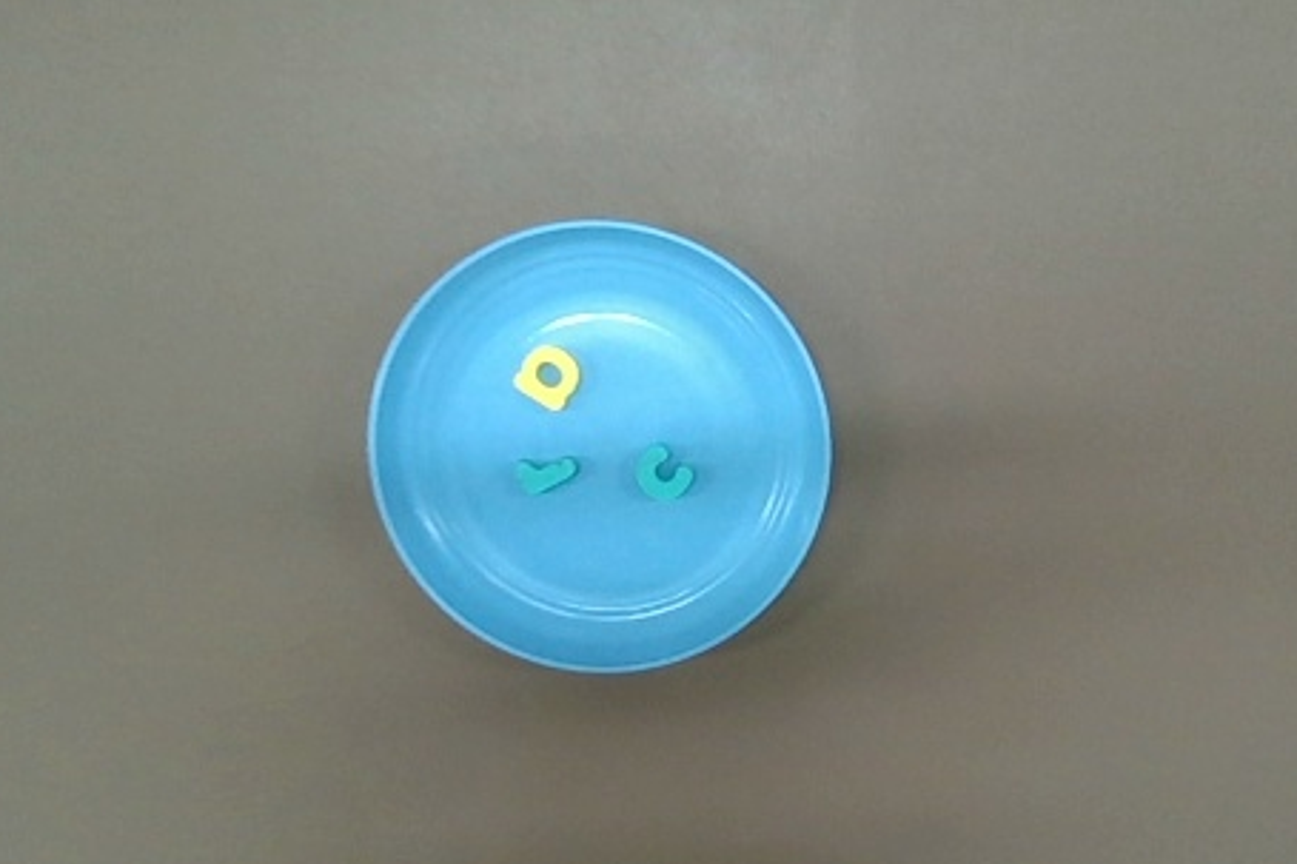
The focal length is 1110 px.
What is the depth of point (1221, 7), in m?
0.46
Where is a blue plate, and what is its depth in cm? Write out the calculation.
Location: (608, 497)
Endpoints: (437, 283), (762, 608)
Size in the image = √((762 - 437)² + (608 - 283)²) = 460 px
Actual size ≈ 19.6 cm
Depth = focal length × actual size / size in the image = 1110 × 19.6 / 460 = 47.3 cm
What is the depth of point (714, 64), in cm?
46.2
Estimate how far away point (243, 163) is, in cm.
46.4
